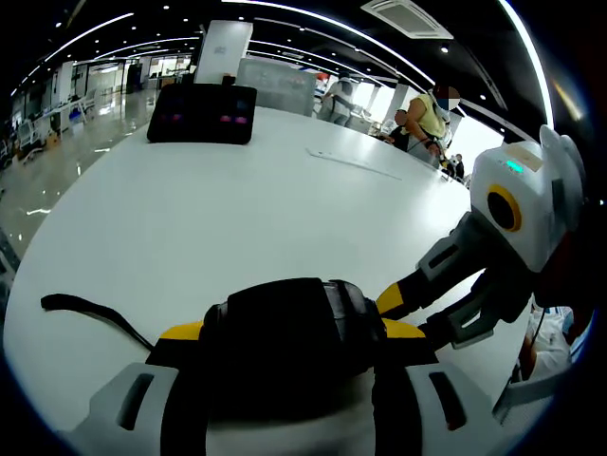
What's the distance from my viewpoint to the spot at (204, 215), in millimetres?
~214 millimetres
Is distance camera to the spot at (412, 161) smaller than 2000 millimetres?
yes
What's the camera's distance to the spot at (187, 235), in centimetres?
~18.7 centimetres
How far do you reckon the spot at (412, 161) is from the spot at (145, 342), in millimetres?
~1259 millimetres
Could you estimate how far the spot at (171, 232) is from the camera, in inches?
~7.1 inches
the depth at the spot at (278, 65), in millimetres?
~824 millimetres
